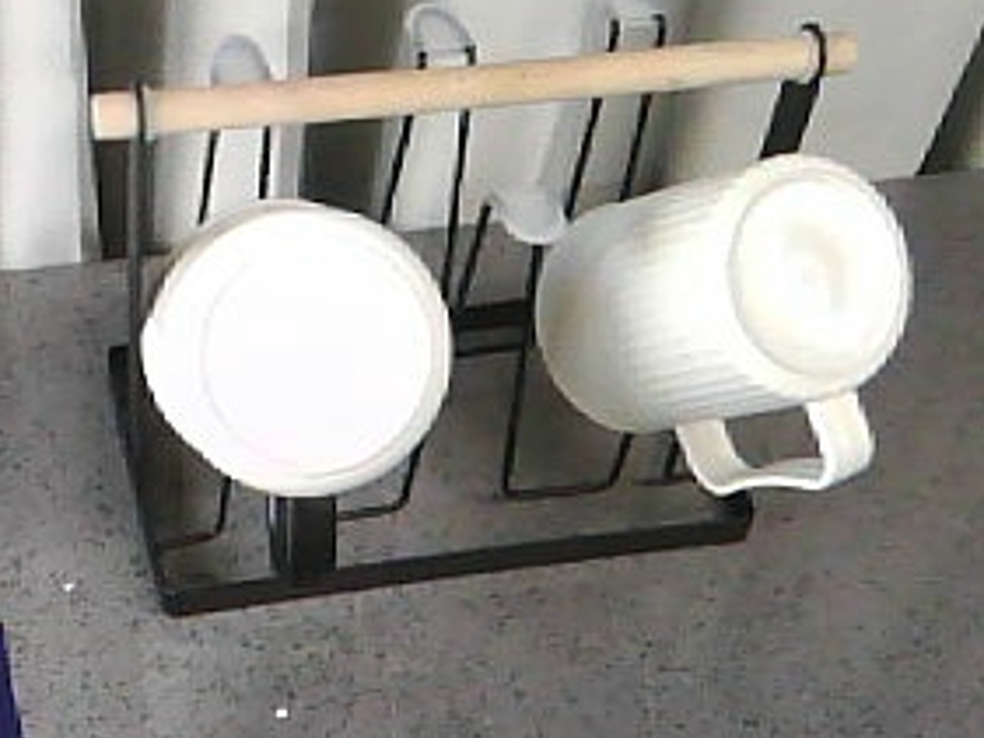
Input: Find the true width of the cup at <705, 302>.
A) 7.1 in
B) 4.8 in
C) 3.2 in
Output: B)
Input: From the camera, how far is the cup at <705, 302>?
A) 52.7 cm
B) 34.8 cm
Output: A)
